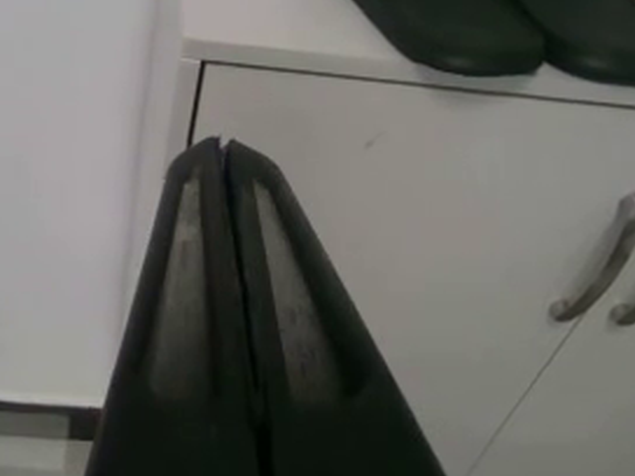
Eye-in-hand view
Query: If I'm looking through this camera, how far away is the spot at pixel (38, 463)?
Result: 100.8 centimetres
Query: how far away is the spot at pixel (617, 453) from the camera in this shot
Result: 66.7 centimetres
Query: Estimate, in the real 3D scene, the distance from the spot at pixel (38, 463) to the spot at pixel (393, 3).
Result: 87.1 centimetres
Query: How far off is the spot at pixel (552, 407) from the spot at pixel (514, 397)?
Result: 3.5 centimetres
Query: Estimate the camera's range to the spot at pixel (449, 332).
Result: 52.3 centimetres
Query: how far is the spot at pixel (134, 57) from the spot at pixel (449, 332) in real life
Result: 37.1 centimetres
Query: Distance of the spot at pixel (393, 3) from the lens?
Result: 37.8 centimetres
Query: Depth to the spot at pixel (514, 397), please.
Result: 59.0 centimetres
